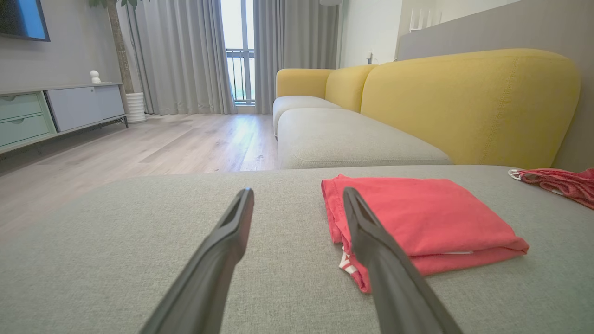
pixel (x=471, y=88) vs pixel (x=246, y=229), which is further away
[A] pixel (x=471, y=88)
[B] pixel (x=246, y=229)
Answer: A
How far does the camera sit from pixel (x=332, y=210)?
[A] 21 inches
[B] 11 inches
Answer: B
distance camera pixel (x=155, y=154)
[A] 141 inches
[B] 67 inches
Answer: B
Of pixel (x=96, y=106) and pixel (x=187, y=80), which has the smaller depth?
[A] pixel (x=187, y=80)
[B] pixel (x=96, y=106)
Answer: B
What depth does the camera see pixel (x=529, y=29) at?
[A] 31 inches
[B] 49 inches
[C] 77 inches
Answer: A
